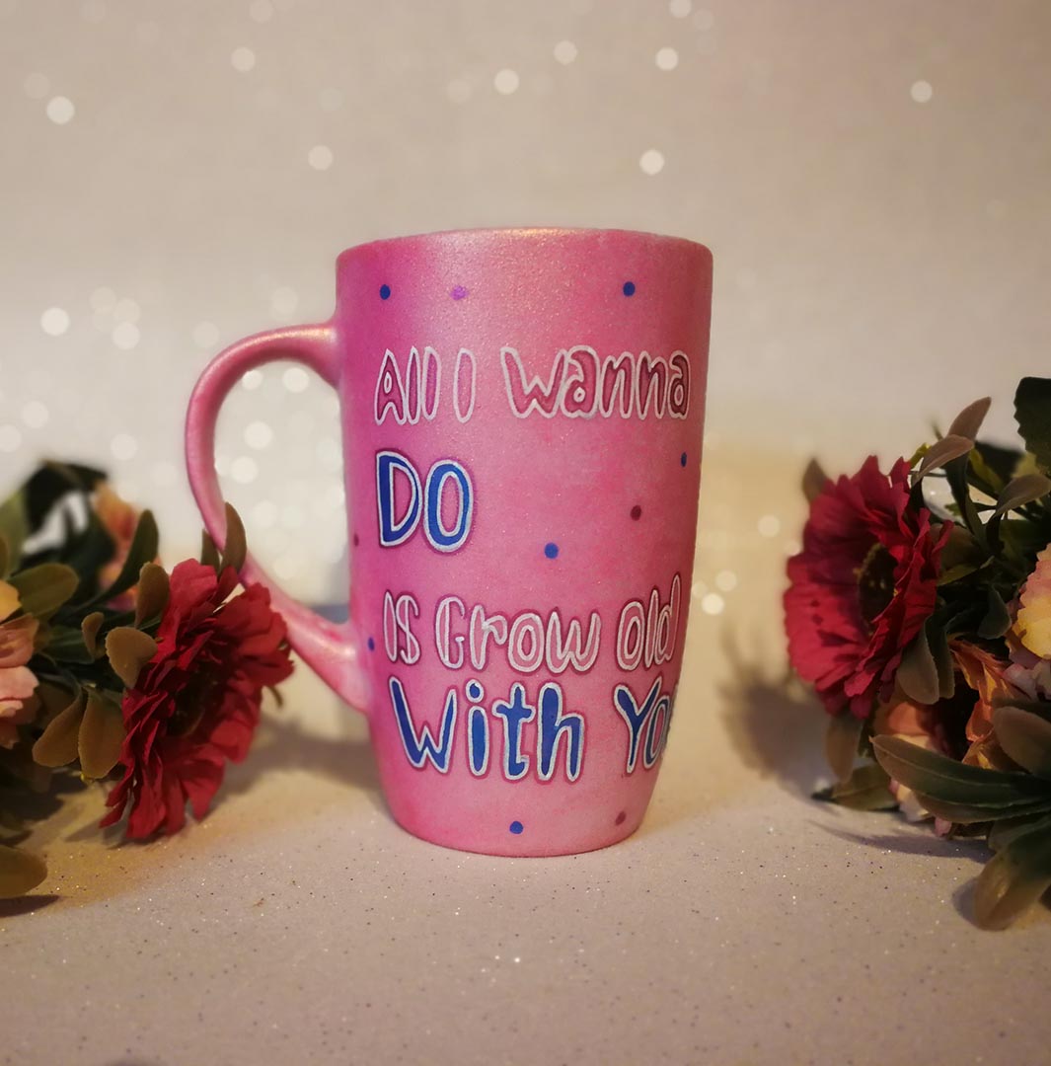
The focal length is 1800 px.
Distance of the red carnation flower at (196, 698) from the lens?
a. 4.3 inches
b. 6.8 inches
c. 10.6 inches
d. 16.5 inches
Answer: d
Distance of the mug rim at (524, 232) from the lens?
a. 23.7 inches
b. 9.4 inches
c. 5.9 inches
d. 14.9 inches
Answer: d
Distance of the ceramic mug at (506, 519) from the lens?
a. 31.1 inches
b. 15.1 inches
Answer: b
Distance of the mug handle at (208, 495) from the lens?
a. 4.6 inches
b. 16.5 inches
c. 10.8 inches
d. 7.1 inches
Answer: b
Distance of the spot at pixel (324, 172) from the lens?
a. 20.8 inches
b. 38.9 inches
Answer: a
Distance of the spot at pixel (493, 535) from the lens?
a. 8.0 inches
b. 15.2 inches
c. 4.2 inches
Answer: b
